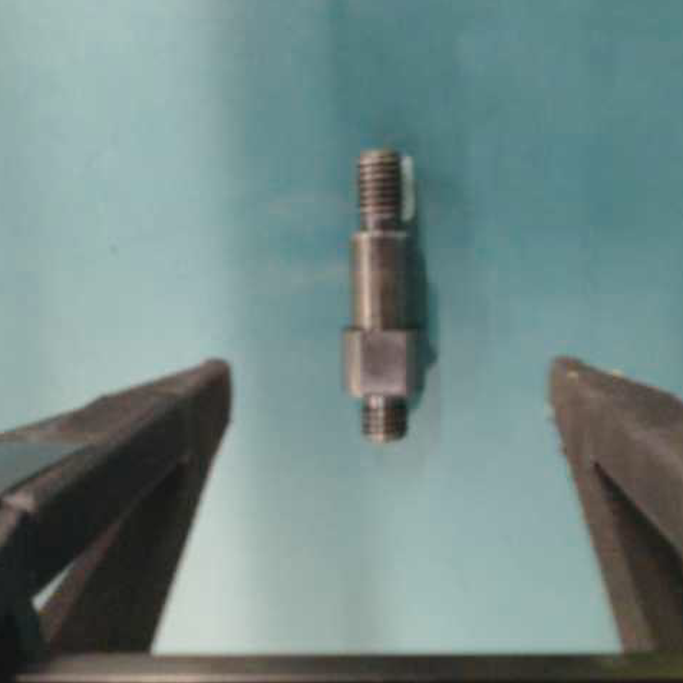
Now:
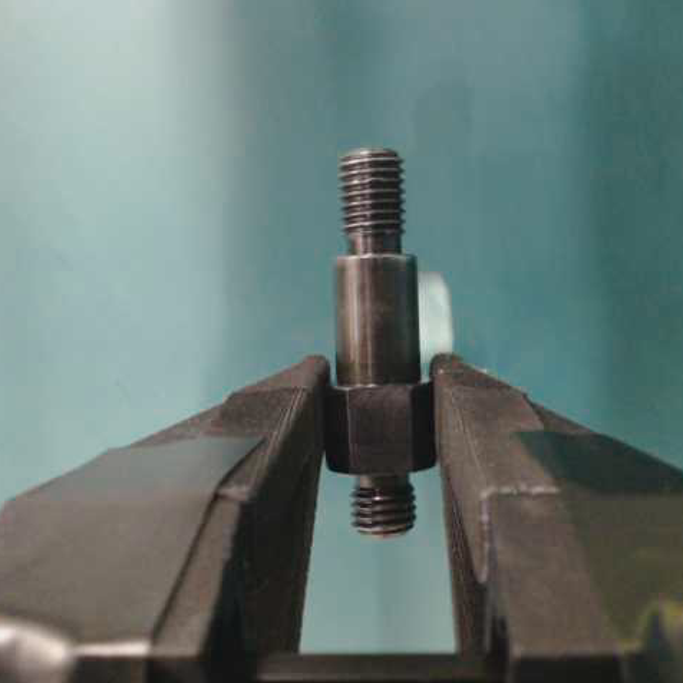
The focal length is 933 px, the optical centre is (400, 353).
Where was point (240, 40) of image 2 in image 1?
out of view
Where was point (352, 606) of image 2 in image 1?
[318, 428]
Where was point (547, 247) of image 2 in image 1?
[506, 109]
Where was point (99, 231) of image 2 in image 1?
[79, 76]
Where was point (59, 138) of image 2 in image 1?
out of view
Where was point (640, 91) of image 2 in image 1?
out of view
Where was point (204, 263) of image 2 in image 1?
[182, 111]
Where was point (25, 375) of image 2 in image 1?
[12, 213]
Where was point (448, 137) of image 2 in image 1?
out of view
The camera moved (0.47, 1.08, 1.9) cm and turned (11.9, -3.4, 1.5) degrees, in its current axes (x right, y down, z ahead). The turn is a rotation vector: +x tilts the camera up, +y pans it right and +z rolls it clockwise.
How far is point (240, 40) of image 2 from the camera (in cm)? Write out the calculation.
Same point in image 1: out of view, so can't triangulate
Estimated depth ≈ 19.7 cm
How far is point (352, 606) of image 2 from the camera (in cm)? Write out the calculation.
Same point in image 1: (318, 428)
Lens distortion: small
Without the rotation = (318, 428) rotated by (-11.9, 3.4, -1.5) degrees = (376, 630)
Disparity in x = 376 - 352 = 24 px
Pixels from centre = 376 - 400 = -24 px
Depth = (focal length * move right - pixels from centre * move ahead) / disparity = (933 * 0.47 - (-24) * 1.9) / 24 = (438.51 - (-45.6)) / 24 = 484.11 / 24 = 20.2 cm
